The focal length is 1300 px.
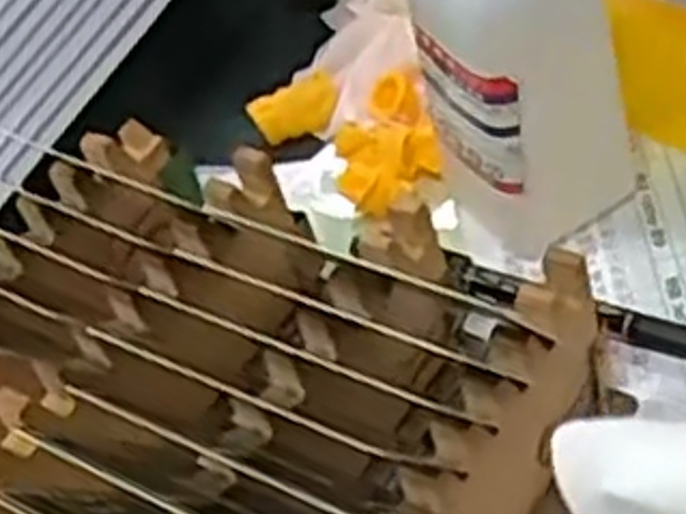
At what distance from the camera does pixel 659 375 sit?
1.293 ft

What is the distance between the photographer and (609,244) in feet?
1.424

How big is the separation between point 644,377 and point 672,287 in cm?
3.6

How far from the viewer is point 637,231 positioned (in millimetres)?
435

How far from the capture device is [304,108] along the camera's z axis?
0.508 m

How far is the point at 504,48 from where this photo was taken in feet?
1.269

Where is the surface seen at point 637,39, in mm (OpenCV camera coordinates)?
(100, -74, 432)

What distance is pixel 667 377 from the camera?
39.3cm

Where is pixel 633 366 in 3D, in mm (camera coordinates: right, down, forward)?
(90, 34, 399)

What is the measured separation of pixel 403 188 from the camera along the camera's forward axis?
0.471m

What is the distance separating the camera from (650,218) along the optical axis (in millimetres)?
440

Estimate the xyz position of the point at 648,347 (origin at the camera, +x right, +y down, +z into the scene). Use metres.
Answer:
(0.095, 0.028, 0.399)

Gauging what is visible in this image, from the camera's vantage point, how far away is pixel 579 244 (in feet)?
1.451
